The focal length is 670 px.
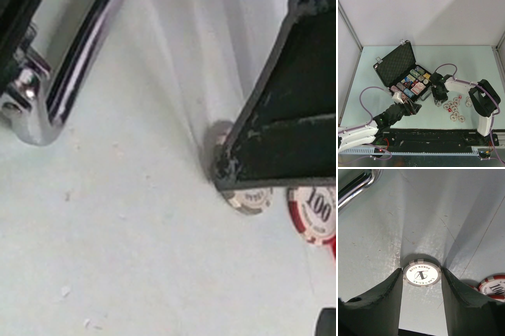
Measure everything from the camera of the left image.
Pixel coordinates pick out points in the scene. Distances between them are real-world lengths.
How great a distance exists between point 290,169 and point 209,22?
92 millimetres

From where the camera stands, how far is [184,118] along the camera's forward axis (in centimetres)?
28.6

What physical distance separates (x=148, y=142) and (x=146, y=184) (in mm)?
18

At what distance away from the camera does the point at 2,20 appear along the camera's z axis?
0.624ft

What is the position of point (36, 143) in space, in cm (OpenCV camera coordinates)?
(-4.2, -0.7, 21.5)

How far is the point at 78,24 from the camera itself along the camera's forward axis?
25.6 cm

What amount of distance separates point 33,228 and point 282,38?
0.108m

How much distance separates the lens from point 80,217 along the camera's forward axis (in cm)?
23.4

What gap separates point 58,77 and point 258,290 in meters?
0.129

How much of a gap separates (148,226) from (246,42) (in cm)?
12.0

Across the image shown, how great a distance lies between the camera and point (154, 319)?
24.6 centimetres

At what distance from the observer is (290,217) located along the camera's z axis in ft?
1.059

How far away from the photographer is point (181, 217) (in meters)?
0.269

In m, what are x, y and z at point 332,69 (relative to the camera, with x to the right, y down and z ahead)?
(0.055, -0.033, 0.236)

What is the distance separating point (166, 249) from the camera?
259 millimetres

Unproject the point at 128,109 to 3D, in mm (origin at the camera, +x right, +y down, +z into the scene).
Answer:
(-16, -22, 264)

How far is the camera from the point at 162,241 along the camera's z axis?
25.9 centimetres

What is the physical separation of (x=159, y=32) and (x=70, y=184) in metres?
0.087
